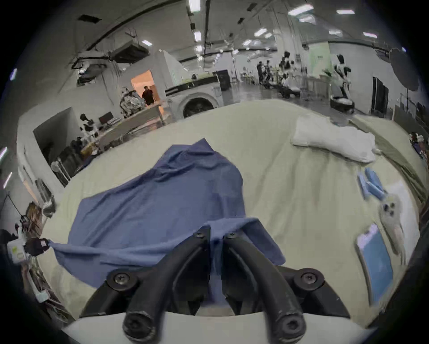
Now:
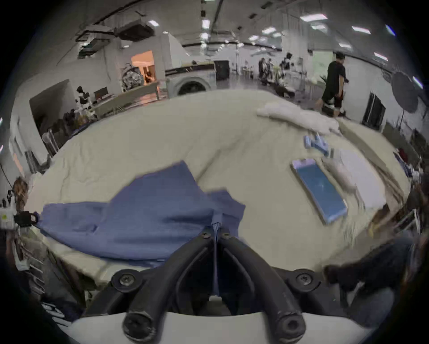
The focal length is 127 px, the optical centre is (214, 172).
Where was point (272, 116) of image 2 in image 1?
[312, 145]
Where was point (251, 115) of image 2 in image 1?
[287, 147]
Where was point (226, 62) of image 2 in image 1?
[225, 71]
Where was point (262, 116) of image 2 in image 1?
[300, 146]
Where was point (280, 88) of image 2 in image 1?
[286, 91]
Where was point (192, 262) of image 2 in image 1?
on the gripper
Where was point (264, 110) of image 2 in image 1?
[303, 138]
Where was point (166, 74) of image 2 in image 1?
[167, 94]
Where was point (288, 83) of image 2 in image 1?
[291, 83]
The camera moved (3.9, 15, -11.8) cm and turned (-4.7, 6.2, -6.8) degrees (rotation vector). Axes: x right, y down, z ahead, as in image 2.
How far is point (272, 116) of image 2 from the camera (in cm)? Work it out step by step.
In image 1: (312, 145)
Lens distortion: too large to triangulate
Depth ≈ 42.6 cm
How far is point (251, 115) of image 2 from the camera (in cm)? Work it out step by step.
In image 1: (287, 147)
Lens distortion: too large to triangulate
Depth ≈ 46.2 cm
